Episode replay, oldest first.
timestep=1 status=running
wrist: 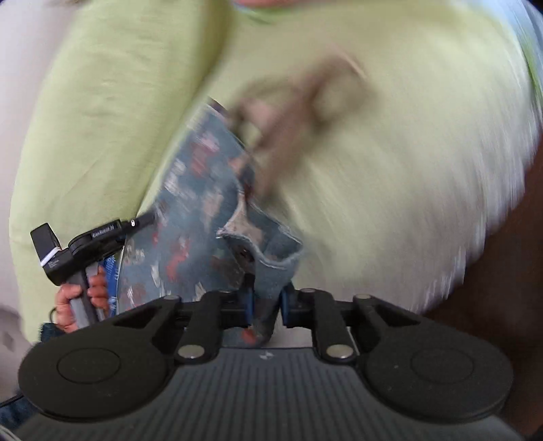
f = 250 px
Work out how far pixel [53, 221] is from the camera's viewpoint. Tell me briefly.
Estimated at 57.9 cm.
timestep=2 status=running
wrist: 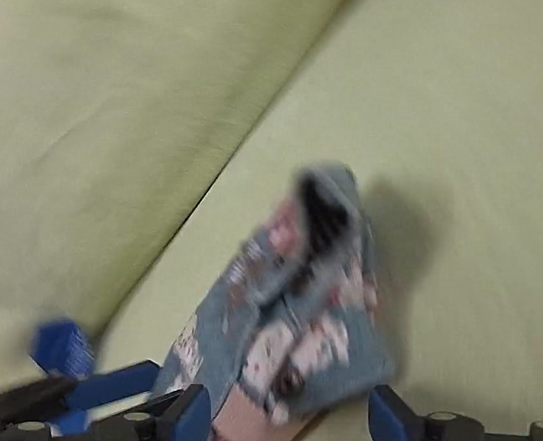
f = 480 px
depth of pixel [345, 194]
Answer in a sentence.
It's 17.5 cm away.
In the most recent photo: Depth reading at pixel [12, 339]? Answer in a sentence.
It's about 70.0 cm away.
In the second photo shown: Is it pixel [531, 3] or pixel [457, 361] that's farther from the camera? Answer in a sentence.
The farther one is pixel [531, 3].
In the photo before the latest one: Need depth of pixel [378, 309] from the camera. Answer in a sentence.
It's 8.1 cm away.
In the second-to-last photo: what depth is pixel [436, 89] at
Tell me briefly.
Roughly 15.8 cm from the viewpoint.
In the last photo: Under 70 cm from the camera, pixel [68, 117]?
yes
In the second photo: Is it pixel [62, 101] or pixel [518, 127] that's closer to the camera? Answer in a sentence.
It looks like pixel [518, 127] is nearer.
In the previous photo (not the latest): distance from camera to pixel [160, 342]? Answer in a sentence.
That's 6.3 cm.
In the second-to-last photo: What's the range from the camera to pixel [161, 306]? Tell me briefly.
Around 8.1 cm.
